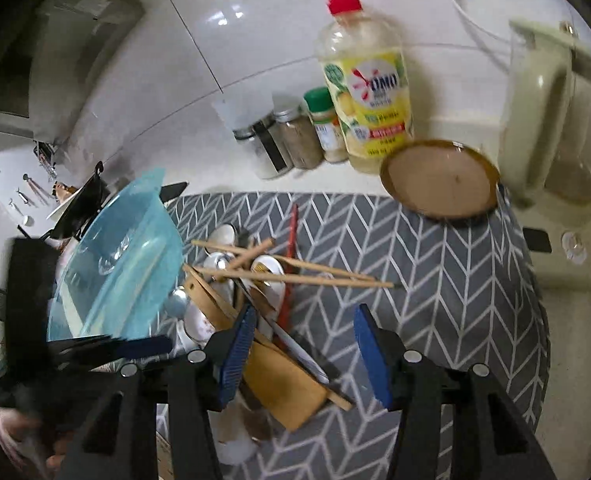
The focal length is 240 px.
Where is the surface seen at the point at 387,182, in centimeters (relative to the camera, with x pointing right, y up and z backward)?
(9.7, 6.2, -23.7)

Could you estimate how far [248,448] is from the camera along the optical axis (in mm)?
149

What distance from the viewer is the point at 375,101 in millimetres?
217

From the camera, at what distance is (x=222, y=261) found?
0.269 m

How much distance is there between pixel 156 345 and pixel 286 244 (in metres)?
0.180

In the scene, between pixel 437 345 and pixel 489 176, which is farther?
pixel 489 176

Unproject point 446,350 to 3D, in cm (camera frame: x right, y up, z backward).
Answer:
(11.9, -8.7, -14.8)

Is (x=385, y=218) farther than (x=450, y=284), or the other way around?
(x=385, y=218)

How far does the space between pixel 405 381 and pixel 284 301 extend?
0.173 m

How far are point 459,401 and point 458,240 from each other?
189 millimetres

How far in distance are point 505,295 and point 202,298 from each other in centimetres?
29.9

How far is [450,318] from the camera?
162 mm

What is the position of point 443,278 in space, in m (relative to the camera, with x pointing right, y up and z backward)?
(0.133, -0.034, -0.185)

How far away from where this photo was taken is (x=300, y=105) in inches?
11.59

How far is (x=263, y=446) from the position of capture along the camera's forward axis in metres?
0.148

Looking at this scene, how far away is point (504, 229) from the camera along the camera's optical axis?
0.144 meters

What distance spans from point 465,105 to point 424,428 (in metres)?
0.366

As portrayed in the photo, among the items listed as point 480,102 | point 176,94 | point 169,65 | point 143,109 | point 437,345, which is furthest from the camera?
point 143,109

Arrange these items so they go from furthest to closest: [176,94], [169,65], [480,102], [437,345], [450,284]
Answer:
[176,94]
[169,65]
[480,102]
[450,284]
[437,345]

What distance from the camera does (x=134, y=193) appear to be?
0.370 m

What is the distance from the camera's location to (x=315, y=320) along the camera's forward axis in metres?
0.210

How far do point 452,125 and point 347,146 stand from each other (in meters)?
0.163

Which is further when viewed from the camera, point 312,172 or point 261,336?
point 312,172
